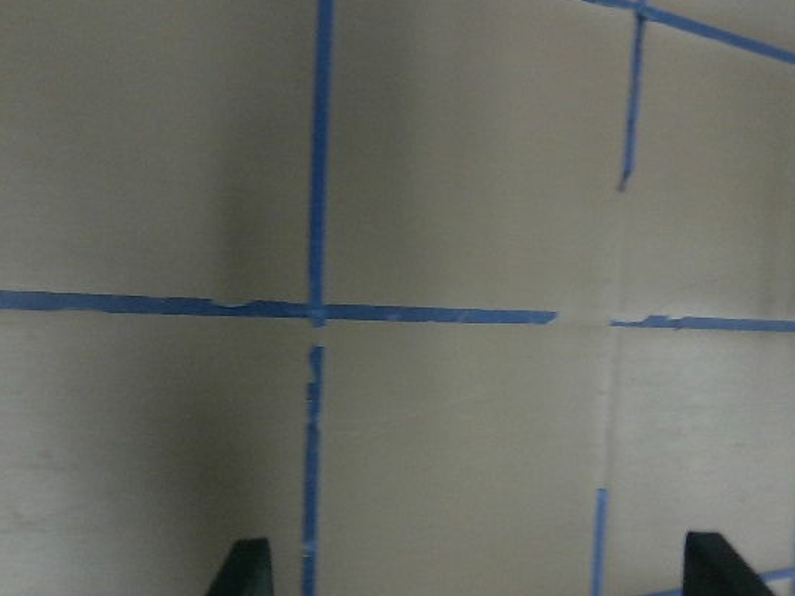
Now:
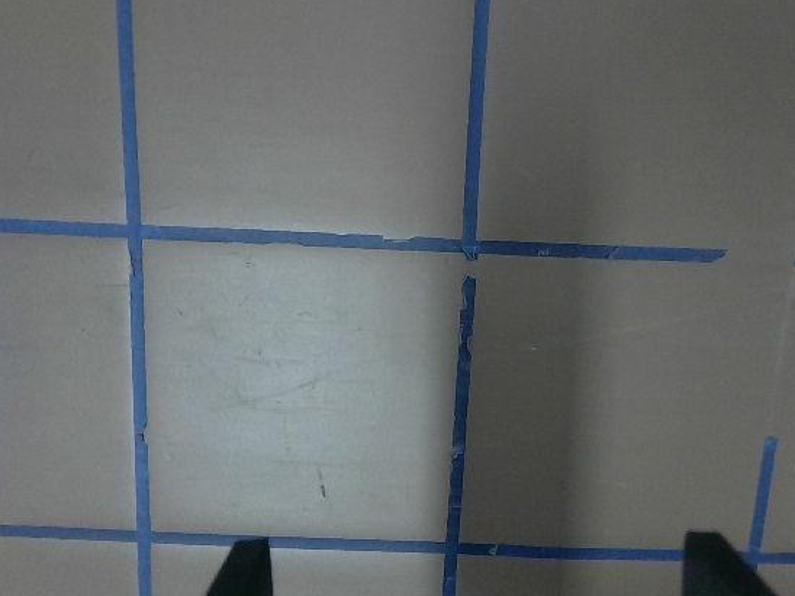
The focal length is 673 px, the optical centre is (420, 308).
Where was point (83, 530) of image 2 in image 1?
out of view
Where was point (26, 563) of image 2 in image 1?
out of view
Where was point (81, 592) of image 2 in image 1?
out of view
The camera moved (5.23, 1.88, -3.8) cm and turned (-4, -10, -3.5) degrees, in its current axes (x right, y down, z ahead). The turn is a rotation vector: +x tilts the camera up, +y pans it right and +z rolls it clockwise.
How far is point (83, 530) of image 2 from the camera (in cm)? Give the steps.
Match in image 1: out of view, so can't triangulate
Estimated depth ≈ 52.5 cm
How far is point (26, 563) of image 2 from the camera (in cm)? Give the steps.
Match in image 1: out of view, so can't triangulate
Estimated depth ≈ 52.9 cm
